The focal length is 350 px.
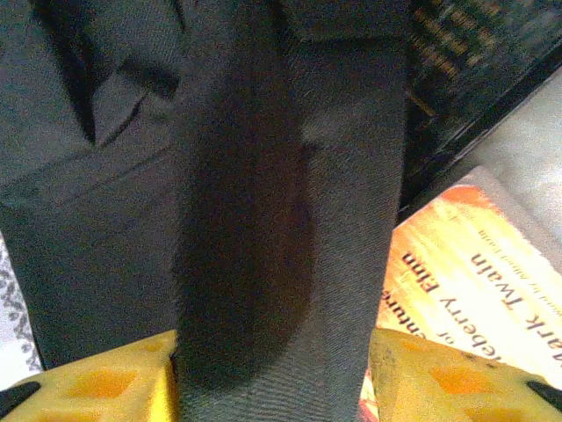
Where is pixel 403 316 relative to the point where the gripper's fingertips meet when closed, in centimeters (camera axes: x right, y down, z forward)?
(5.9, 1.4, 7.3)

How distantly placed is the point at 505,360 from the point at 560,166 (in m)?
0.081

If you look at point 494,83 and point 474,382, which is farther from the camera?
point 494,83

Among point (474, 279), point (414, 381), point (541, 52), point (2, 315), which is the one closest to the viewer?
point (414, 381)

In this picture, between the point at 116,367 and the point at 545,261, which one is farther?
the point at 545,261

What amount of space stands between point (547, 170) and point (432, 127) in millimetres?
47

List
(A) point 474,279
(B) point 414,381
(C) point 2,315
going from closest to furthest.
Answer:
1. (B) point 414,381
2. (A) point 474,279
3. (C) point 2,315

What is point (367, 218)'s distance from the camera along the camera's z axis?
0.339 feet

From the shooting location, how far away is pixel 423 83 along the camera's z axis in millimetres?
141

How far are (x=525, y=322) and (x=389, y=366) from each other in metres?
0.092

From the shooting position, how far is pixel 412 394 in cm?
6.3

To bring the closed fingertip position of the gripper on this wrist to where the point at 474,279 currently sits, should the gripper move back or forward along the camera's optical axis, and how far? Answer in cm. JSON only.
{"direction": "forward", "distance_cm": 4.6}

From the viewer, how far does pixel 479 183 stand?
0.131 meters

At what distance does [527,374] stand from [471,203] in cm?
7.9

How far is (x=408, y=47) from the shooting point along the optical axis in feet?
0.460

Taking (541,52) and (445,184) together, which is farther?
(445,184)

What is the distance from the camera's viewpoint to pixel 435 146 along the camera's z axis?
14.5 cm

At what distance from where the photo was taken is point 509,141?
0.457ft

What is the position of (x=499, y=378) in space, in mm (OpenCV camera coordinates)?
(41, 31, 64)

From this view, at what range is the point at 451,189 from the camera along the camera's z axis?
0.440 ft

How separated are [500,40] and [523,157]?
4.7 cm

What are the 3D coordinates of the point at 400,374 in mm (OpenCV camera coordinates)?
(24, 32, 69)

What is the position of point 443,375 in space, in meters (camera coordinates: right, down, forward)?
(0.034, 0.033, 0.071)

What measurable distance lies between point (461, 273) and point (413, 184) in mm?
43

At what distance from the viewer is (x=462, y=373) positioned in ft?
0.230

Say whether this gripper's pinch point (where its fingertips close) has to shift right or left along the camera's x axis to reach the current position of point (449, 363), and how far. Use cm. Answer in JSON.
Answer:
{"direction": "right", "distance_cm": 3.4}

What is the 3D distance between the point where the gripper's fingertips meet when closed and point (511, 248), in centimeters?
9.4
